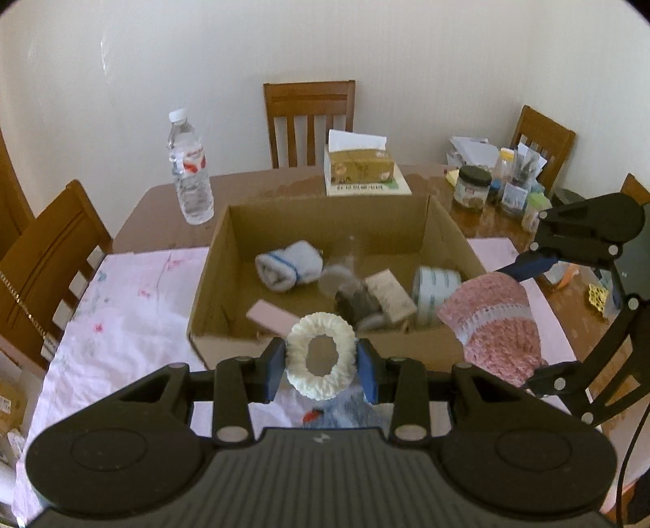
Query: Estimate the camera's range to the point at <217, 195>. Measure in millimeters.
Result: 618 mm or so.
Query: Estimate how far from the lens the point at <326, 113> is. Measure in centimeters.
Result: 115.7 cm or so.
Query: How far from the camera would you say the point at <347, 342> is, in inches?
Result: Looks like 6.1 in.
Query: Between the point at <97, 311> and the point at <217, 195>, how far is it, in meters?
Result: Looks like 0.355 m.
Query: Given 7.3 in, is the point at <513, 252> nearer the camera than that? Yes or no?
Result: no
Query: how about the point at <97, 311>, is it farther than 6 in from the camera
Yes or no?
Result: yes
